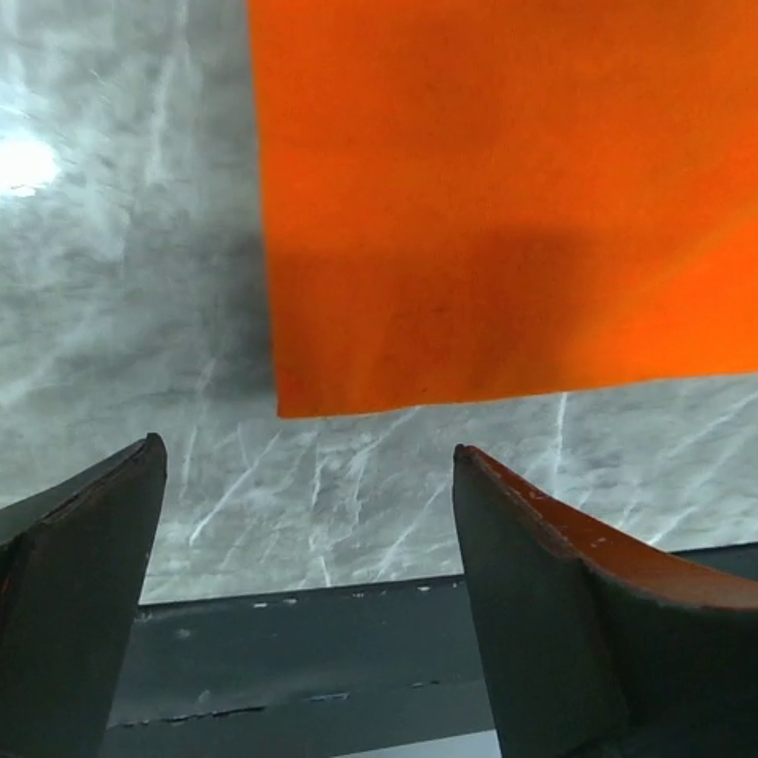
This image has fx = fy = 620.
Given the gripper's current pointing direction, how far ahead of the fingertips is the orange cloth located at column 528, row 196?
5.3 cm
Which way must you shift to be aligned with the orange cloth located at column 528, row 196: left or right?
right
